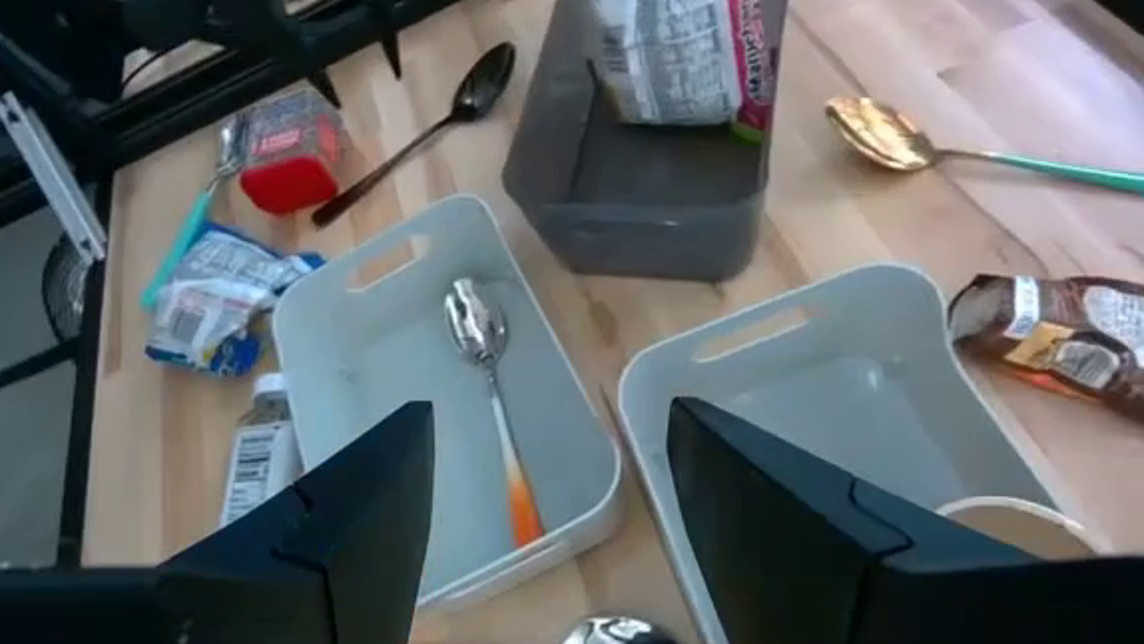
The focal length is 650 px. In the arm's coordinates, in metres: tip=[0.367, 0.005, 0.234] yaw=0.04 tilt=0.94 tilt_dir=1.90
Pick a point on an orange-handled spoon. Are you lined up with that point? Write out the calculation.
Orange-handled spoon: at (519, 497)
Going straight down, the gripper lands at: (708, 608)
Error right in the image ~ -0.091 m
Error up in the image ~ 0.059 m
Image right, in the arm's axes = (cos(yaw), sin(yaw)) = (cos(0.04), sin(0.04)) = (0.999, 0.040)
Image up, in the arm's axes = (-sin(yaw), cos(yaw)) = (-0.040, 0.999)
Move = error right * image right + error up * image up = -0.091 * (0.999, 0.040) + 0.059 * (-0.040, 0.999) = (-0.093, 0.055) m
New position = tip + move = (0.367, 0.005) + (-0.093, 0.055) = (0.274, 0.060) m
Distance to move = sqrt((-0.093)**2 + 0.055**2) = 0.108 m
Lined up (within 0.02 m)? 0.108 >= 0.02, so no
